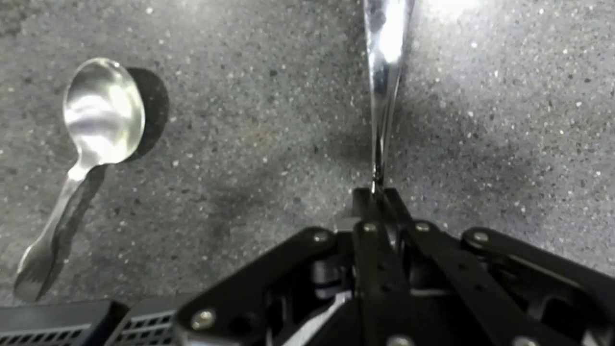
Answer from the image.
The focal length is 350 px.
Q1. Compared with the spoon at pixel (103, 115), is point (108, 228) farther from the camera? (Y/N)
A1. Y.

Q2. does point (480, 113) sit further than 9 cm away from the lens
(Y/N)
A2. Y.

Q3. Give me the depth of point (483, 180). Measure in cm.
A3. 18.7 cm.

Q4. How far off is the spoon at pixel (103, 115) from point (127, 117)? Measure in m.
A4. 0.011 m.

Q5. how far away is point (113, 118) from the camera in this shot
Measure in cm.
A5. 16.6 cm.

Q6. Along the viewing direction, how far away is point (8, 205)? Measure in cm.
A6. 20.1 cm.

